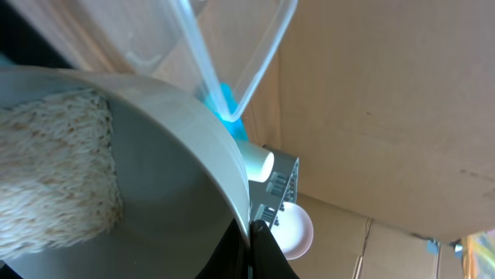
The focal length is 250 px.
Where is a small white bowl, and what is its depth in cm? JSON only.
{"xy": [292, 232], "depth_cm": 86.1}
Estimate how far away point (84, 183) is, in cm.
12.9
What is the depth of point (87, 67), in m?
0.186
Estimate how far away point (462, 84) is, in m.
0.490
